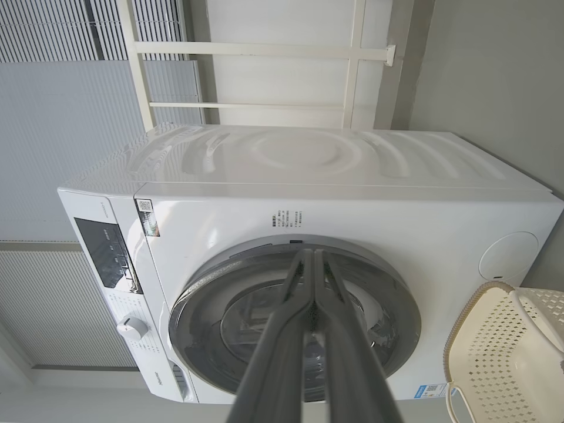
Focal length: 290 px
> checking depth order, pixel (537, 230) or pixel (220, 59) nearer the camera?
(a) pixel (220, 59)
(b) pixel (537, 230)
b
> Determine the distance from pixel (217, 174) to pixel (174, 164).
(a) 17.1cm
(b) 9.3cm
b
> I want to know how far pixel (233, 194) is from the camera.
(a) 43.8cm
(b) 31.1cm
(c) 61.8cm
a
